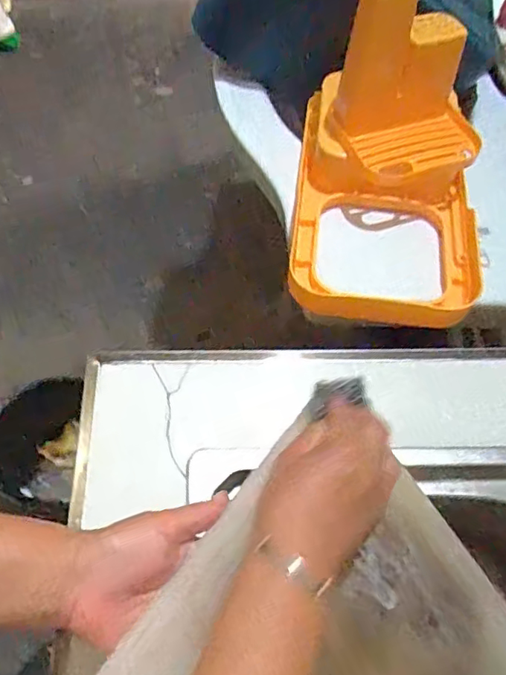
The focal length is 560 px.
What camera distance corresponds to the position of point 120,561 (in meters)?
0.341

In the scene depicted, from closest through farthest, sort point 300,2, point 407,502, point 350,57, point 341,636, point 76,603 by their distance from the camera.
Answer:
point 76,603
point 341,636
point 407,502
point 350,57
point 300,2

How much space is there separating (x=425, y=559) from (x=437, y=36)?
505mm

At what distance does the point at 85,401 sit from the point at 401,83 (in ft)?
1.520

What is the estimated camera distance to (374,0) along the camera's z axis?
1.746 feet

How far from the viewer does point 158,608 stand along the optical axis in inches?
13.89

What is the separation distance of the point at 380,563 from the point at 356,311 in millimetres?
240

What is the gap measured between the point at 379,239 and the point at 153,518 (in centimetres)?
41.9

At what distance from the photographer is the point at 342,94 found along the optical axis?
602 mm

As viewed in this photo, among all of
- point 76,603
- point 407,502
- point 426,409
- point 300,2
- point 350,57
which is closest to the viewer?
point 76,603

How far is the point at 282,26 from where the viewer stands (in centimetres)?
73.8

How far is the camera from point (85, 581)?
1.091 feet

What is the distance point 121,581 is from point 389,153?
0.501 metres

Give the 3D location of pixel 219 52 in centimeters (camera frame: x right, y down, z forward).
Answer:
(-4.5, -38.9, 76.8)

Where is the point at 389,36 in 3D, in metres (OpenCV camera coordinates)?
(0.135, -0.298, 0.562)

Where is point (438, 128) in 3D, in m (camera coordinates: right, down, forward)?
(0.207, -0.233, 0.631)

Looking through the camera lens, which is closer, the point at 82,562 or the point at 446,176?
the point at 82,562

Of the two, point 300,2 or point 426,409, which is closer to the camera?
point 426,409

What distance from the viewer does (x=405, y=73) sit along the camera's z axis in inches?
23.38

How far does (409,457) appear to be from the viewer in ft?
1.620

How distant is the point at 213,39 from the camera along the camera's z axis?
0.758 meters

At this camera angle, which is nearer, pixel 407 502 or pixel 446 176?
pixel 407 502

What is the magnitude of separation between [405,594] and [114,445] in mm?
284
